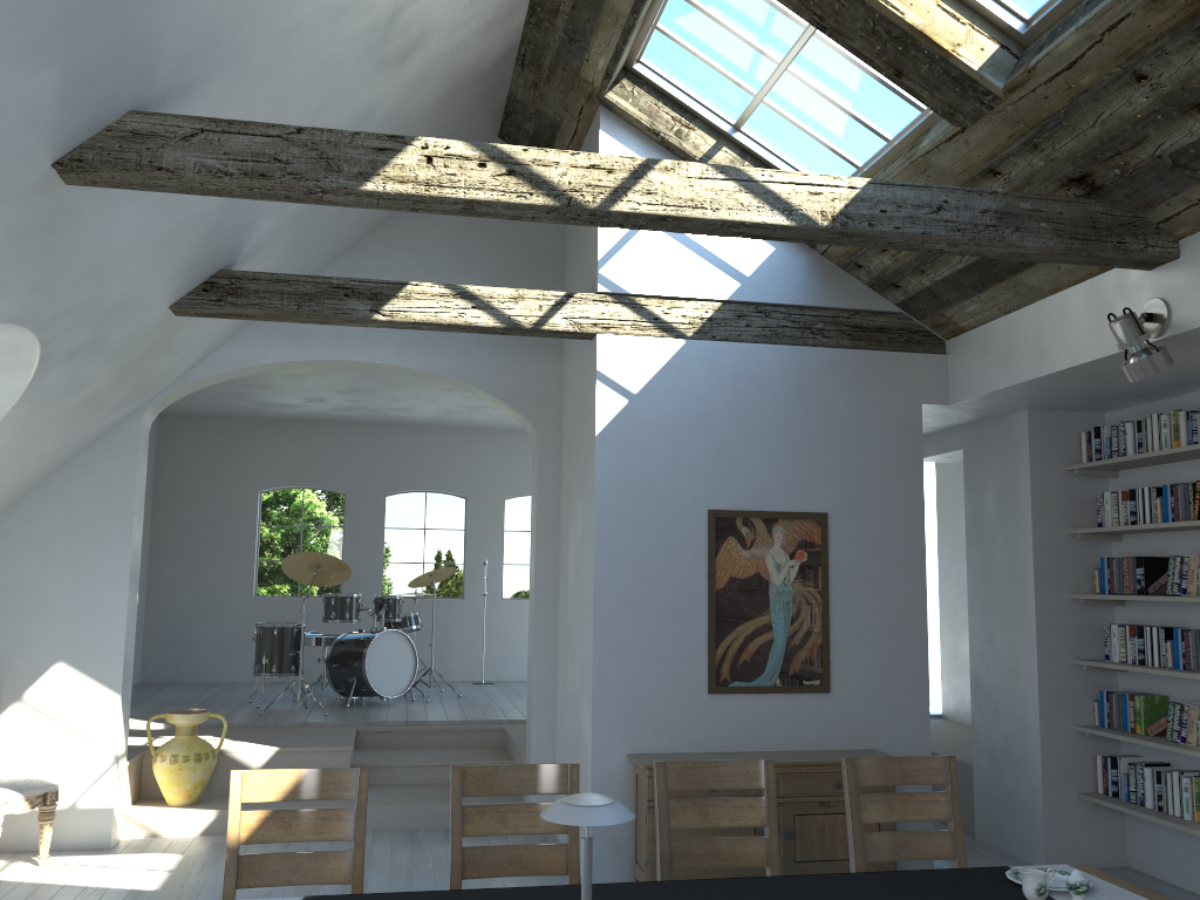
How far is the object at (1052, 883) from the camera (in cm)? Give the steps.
Edge pixels: (1006, 877), (1092, 877)
Actual size ~ 26.6 cm
Size in the image = 1092 - 1006 = 86 px
Focal length ~ 1040 px
Depth = focal length * actual size / size in the image = 1040 * 26.6 / 86 = 321.7 cm
